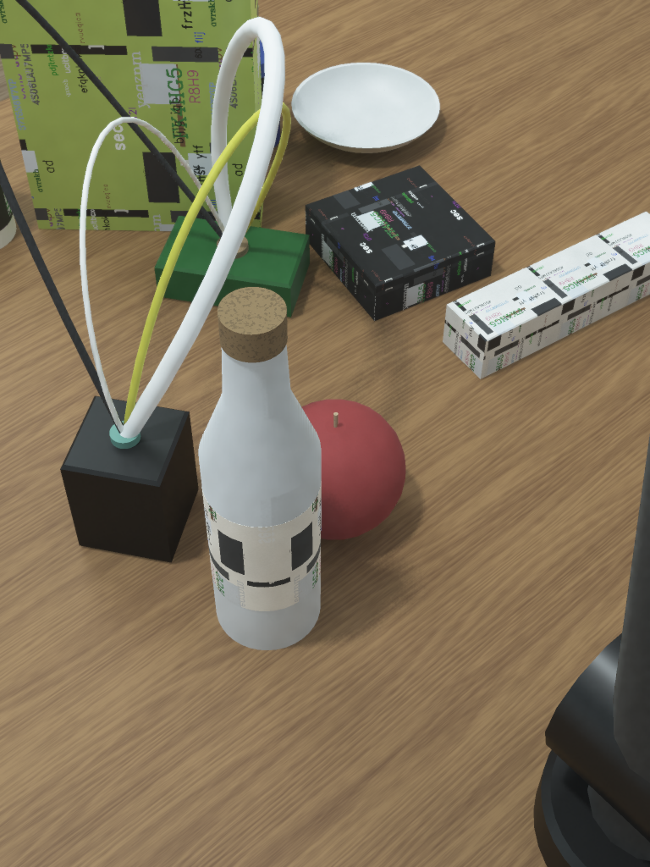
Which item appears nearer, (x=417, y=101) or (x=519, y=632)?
(x=519, y=632)

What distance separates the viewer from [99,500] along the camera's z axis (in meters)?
0.683

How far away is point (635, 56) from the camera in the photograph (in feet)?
3.533

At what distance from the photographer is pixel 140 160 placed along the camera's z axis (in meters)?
0.867

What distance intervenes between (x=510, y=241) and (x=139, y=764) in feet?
1.582

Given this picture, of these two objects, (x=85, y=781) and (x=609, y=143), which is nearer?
(x=85, y=781)

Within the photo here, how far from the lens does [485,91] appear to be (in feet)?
3.410

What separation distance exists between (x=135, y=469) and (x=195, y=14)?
1.020 ft

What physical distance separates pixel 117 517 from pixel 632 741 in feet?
1.065

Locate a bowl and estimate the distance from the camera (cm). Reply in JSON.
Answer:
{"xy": [366, 107], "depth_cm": 101.7}

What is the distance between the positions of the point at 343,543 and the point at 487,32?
0.586 meters

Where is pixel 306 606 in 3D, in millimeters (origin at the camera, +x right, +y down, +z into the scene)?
(-10, 95, 663)

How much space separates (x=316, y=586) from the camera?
2.181 ft

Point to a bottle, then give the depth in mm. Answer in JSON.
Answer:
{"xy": [261, 482], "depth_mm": 570}

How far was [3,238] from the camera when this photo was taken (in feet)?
2.949

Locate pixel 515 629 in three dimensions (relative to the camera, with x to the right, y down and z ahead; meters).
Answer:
(0.108, 0.111, 0.688)

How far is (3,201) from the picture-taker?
883 millimetres

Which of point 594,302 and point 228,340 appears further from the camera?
point 594,302

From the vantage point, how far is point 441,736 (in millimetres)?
645
